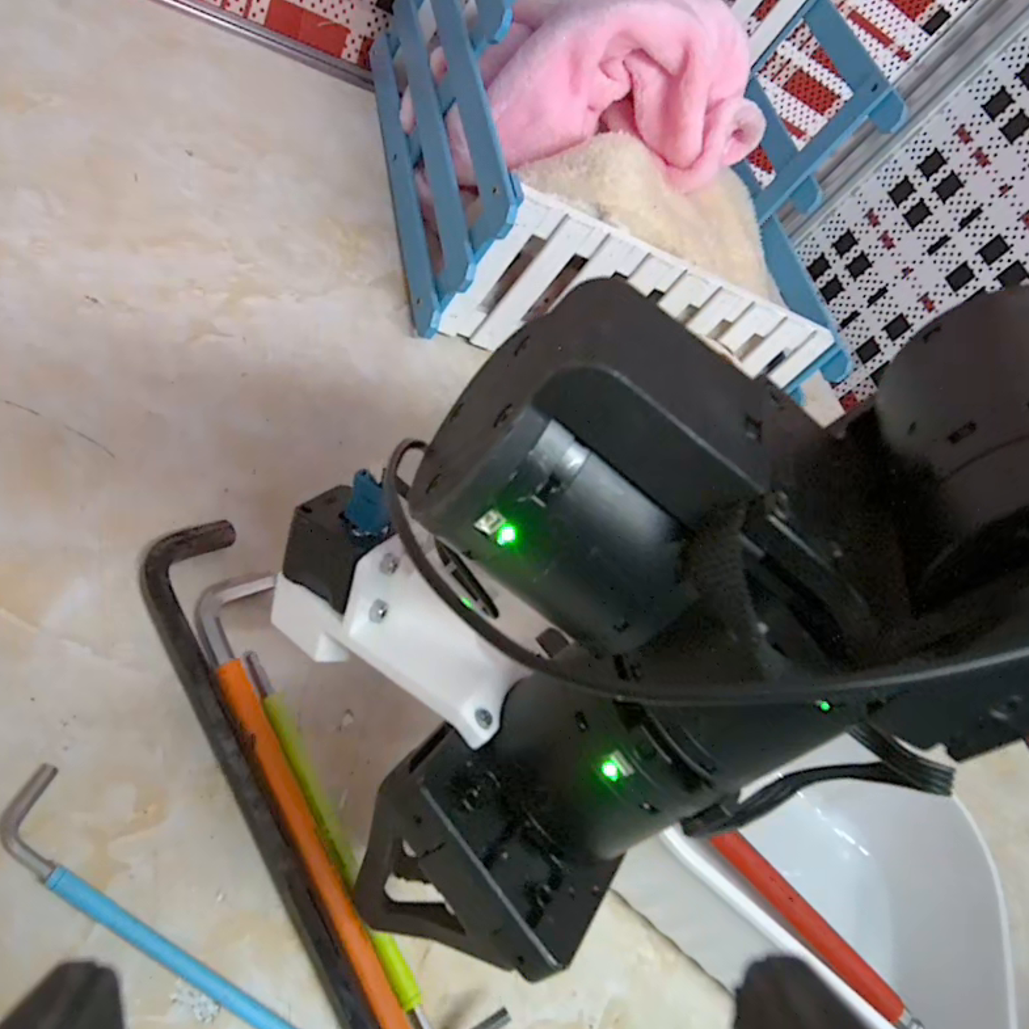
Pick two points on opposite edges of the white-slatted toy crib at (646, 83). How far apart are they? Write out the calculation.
Actual span ~ 36.1 cm
Opposite edges: (390, 27), (858, 130)
Span in pixels = sqrt((858 - 390)**2 + (130 - 27)**2) = 479 px
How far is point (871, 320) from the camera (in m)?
0.913
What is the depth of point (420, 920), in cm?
30.6
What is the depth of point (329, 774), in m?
0.362
